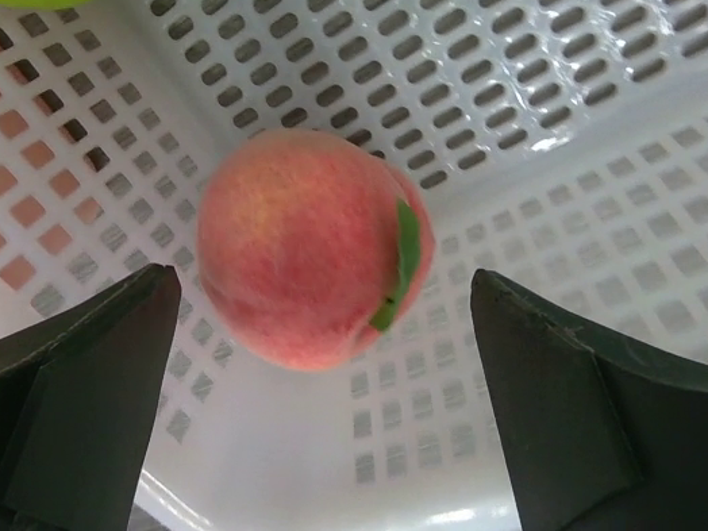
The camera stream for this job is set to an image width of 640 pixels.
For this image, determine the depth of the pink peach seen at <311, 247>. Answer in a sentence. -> The pink peach seen at <311, 247> sits about 5.3 in away.
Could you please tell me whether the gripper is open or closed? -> The gripper is open.
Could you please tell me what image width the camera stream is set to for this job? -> The camera stream is set to an image width of 640 pixels.
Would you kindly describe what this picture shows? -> A pinkish-red peach with a green leaf sits in a white plastic basket with perforated sides, with two dark gripper fingers reaching in from the lower left and right.
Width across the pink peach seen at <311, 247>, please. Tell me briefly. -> Somewhere near 2.6 in.
